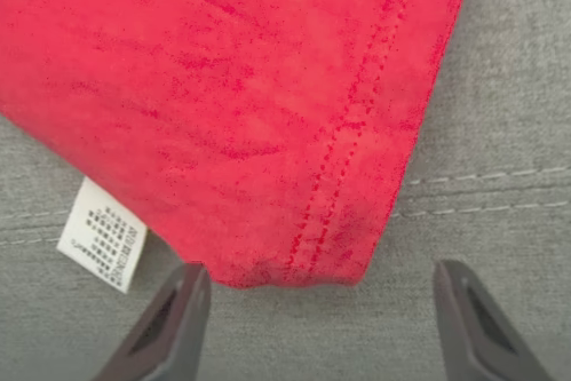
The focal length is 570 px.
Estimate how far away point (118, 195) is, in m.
0.150
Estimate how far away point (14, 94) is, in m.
0.150
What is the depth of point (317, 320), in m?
0.171
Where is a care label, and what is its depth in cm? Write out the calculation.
Position in the image: (101, 249)
Endpoints: (70, 212), (138, 259)
Apparent span = √((138 − 70)² + (259 − 212)²) = 83 px
Actual span ≈ 2.5 cm
Depth = focal length × actual span ÷ apparent span = 570 × 2.5 ÷ 83 = 17.2 cm
